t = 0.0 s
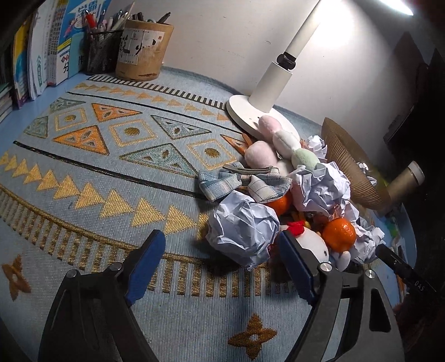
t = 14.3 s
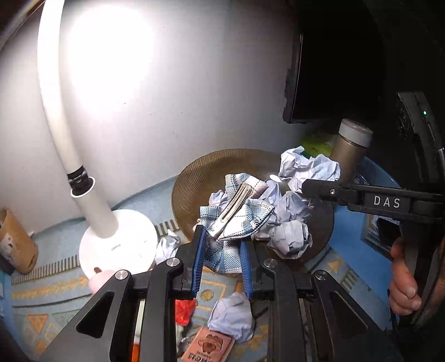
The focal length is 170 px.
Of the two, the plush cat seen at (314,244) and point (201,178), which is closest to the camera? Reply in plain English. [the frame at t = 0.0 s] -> Between point (201,178) and the plush cat seen at (314,244), the nearer to the camera turns out to be the plush cat seen at (314,244).
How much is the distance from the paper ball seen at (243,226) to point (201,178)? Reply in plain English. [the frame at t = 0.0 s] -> distance from the paper ball seen at (243,226) to point (201,178) is roughly 7.1 centimeters
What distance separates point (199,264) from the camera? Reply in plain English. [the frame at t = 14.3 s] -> The distance between the camera and point (199,264) comes out to 8.2 centimeters.
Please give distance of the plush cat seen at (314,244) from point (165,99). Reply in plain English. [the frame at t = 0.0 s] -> A string stretched from the plush cat seen at (314,244) to point (165,99) would measure 27.6 centimeters.
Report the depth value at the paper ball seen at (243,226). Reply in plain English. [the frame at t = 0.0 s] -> The distance from the camera to the paper ball seen at (243,226) is 10.6 centimeters.
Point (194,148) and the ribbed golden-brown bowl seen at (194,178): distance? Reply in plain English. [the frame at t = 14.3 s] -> The actual distance between point (194,148) and the ribbed golden-brown bowl seen at (194,178) is close to 6.6 centimeters.
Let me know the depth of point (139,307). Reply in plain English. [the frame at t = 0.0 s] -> Relative to the camera, point (139,307) sits at a depth of 8.3 centimeters.
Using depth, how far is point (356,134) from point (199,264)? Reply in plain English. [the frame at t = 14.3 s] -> The vector from point (356,134) to point (199,264) has a length of 30.3 centimeters.
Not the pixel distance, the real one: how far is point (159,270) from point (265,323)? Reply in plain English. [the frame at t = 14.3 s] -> A string stretched from point (159,270) to point (265,323) would measure 20.2 centimeters.
